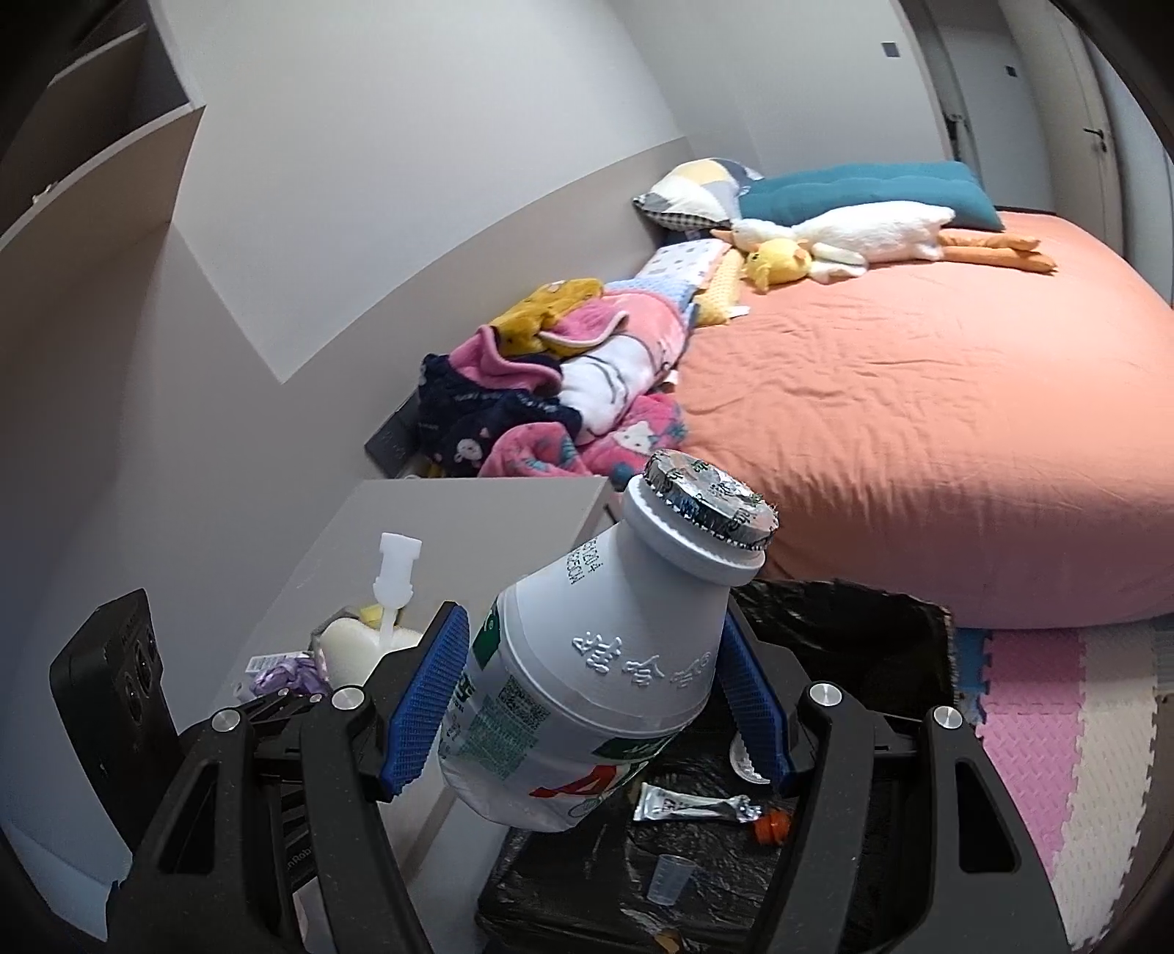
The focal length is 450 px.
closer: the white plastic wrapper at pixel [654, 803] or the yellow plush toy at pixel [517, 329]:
white plastic wrapper
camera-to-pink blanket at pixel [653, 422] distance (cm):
77
